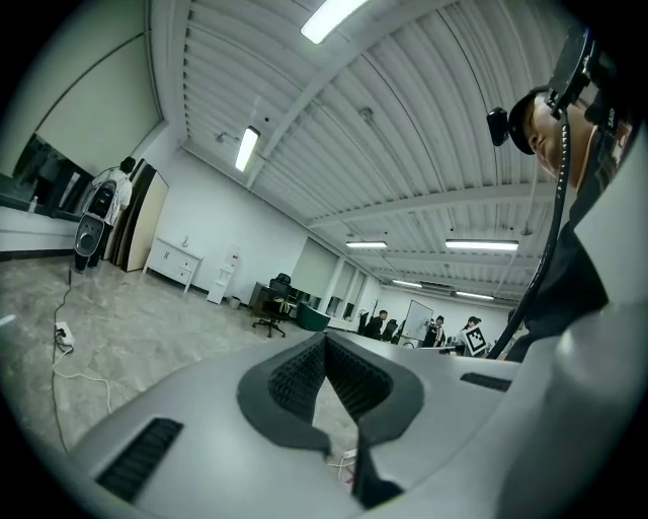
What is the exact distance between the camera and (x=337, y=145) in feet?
5.892

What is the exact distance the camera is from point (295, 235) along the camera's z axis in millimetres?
4489

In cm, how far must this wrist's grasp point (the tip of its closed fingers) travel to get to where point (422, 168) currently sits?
229.3

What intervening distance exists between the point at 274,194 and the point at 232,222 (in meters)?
1.304

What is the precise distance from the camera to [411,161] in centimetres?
158.7

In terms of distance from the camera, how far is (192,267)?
8.450ft

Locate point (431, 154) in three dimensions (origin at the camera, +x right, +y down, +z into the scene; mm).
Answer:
(1236, -1220, 1363)

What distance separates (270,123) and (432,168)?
2279 millimetres

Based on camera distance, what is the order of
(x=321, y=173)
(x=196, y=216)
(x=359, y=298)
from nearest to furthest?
(x=321, y=173)
(x=196, y=216)
(x=359, y=298)

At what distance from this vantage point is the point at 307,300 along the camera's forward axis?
5046 millimetres

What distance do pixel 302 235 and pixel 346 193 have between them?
89.71 inches

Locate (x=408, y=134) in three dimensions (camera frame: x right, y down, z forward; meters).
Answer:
(0.913, -1.376, 1.283)

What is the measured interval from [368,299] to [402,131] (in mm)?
5650

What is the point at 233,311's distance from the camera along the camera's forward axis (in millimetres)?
3003

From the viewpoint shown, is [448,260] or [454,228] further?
[448,260]

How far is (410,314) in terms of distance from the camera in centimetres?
342.8

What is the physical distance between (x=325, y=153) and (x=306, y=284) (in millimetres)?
3828

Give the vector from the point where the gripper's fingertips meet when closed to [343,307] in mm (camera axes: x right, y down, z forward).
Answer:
(692, 1782, 5555)

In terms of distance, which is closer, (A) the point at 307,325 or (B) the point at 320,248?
(A) the point at 307,325

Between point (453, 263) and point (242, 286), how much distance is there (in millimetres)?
5261

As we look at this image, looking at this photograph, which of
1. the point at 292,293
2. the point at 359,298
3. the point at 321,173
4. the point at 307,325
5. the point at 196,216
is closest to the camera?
the point at 321,173

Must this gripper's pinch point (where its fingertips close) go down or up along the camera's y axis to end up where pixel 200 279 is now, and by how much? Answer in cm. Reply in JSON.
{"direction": "down", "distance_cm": 41.3}

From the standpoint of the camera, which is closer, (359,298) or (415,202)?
(415,202)

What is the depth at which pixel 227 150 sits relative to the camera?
2.503m

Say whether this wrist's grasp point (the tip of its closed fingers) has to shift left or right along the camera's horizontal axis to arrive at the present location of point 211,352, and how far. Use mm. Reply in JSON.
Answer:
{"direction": "left", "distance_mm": 1319}

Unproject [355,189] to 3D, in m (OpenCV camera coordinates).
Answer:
(0.534, -1.233, 2.518)

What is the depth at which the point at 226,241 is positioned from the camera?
3.346 meters
